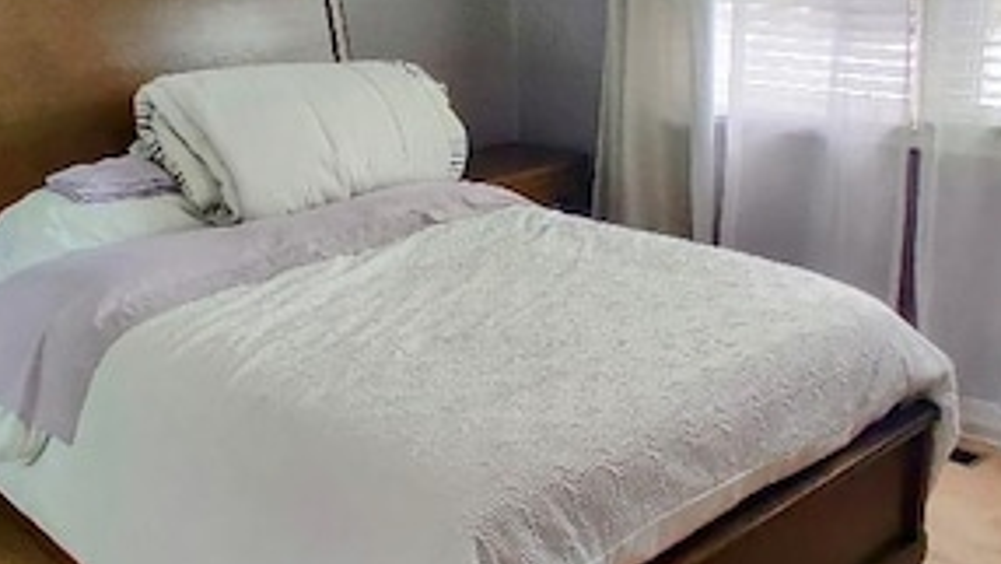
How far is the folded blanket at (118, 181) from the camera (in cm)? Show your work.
Edges: (42, 187), (167, 171)
Physical span: about 30.8 cm
Apparent span = sqrt((167 - 42)^2 + (187 - 171)^2) = 126 px
Focal length: about 1090 px
Depth = focal length * physical span / apparent span = 1090 * 30.8 / 126 = 266.4 cm
